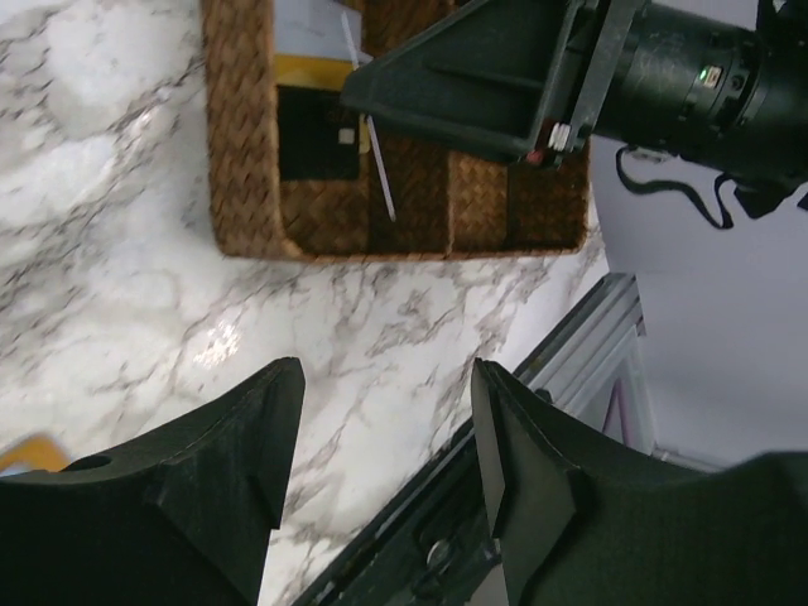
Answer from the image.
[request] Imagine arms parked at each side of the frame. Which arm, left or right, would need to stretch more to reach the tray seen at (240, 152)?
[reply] right
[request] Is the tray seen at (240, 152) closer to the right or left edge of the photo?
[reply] left
